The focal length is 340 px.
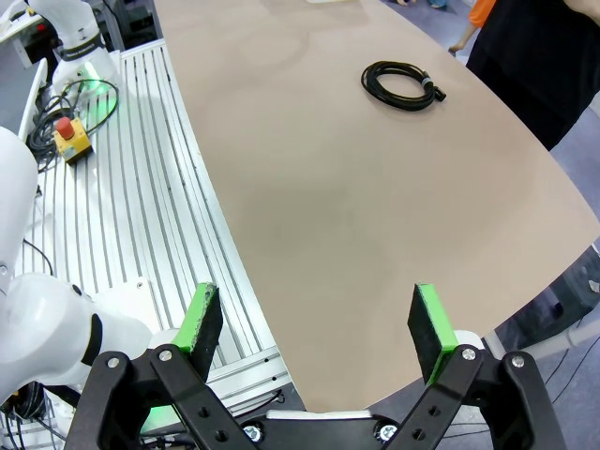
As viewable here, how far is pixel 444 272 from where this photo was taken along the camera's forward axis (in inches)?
15.58

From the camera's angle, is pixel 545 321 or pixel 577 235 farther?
pixel 545 321

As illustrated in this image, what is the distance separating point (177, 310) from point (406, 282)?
0.350 m

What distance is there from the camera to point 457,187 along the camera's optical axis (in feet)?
1.515

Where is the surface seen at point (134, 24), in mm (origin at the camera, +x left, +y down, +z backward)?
(1258, -1581, -1998)

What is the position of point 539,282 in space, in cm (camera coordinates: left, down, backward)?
(-33.5, 6.8, -39.0)

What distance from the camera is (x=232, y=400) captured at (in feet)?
1.476

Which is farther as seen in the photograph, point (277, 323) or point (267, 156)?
point (267, 156)

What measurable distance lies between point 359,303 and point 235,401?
9.57 inches

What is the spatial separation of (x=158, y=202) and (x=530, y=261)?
637 mm

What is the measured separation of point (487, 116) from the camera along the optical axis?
550 mm

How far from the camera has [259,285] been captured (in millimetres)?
382

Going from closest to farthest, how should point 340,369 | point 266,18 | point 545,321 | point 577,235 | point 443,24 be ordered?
point 340,369
point 577,235
point 266,18
point 545,321
point 443,24

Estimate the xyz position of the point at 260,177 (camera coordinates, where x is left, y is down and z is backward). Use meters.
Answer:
(0.056, -0.077, -0.456)

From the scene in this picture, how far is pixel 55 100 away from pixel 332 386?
0.992 m

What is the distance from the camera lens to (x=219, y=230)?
0.577 m

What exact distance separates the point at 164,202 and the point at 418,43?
2.147 feet

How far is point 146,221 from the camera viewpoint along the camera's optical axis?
23.06 inches

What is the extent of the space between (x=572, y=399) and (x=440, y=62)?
1482 millimetres

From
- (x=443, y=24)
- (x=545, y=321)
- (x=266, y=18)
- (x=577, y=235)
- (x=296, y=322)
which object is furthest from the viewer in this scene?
(x=443, y=24)

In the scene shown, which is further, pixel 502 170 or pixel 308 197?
pixel 502 170

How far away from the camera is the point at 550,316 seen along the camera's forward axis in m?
1.202

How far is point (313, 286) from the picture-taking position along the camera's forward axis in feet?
1.258
